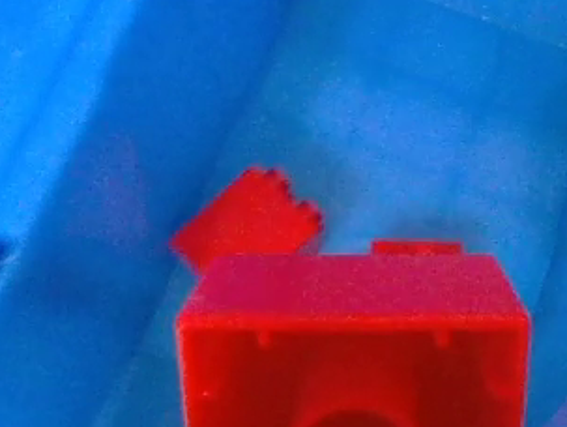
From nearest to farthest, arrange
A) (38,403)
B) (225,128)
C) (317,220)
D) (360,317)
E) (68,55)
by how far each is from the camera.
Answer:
(360,317) → (68,55) → (38,403) → (317,220) → (225,128)

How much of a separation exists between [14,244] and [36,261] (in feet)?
0.033

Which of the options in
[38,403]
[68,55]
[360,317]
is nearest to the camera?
[360,317]

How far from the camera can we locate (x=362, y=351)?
2.46 inches

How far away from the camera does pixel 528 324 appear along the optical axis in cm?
5.9

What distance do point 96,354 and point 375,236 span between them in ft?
0.344

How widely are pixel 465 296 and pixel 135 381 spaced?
21.4 cm

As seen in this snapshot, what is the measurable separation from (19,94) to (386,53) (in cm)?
15.4

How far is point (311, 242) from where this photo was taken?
0.266m

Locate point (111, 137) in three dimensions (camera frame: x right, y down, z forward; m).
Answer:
(-0.043, -0.019, 0.188)

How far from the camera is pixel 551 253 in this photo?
261 mm

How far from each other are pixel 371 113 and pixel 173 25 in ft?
0.342

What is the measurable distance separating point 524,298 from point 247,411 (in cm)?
21.3

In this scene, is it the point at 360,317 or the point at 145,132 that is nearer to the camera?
the point at 360,317

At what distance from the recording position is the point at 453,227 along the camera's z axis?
267mm

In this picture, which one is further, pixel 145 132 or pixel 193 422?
pixel 145 132

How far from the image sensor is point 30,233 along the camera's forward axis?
168mm

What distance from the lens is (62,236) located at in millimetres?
183

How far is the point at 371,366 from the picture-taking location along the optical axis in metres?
0.062

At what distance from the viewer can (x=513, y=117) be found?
27.5 centimetres

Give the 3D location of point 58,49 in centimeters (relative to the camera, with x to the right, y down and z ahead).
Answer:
(-5.2, -3.8, 17.6)

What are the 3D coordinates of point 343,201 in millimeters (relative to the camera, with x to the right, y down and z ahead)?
(23, -4, 273)
